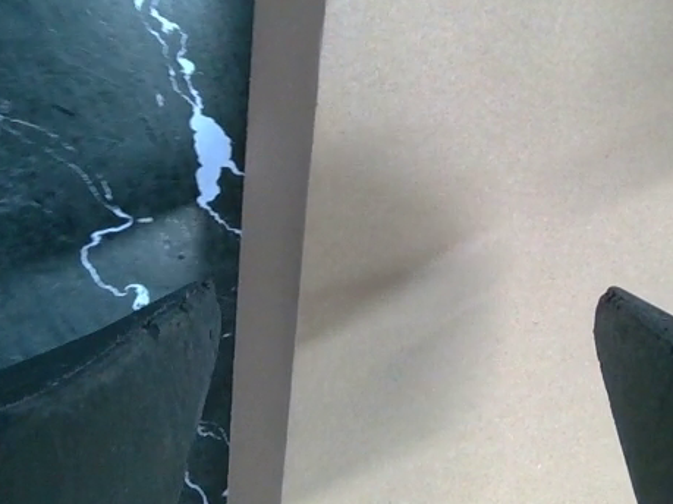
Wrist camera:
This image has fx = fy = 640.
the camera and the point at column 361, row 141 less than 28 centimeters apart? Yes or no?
Yes
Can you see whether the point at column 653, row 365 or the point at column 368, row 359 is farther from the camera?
point at column 368, row 359
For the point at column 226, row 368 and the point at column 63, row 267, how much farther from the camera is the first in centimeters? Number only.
3.2
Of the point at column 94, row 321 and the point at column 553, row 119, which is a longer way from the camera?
point at column 94, row 321
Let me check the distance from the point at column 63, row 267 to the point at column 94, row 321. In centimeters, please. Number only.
2.0
